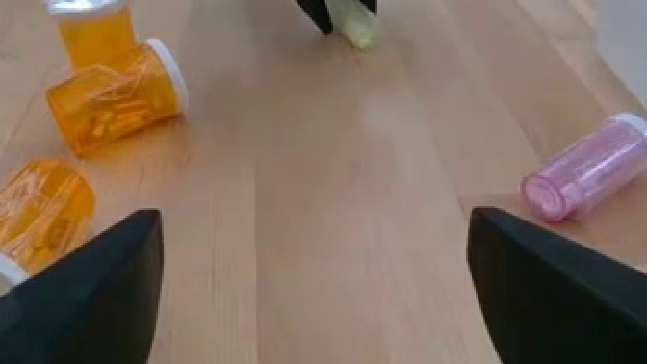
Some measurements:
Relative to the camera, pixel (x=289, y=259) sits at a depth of 27.4 cm.
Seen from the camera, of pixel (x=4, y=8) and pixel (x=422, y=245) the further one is pixel (x=4, y=8).
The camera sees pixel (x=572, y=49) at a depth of 39.8 cm.
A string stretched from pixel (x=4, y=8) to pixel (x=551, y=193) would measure 44.9 cm.
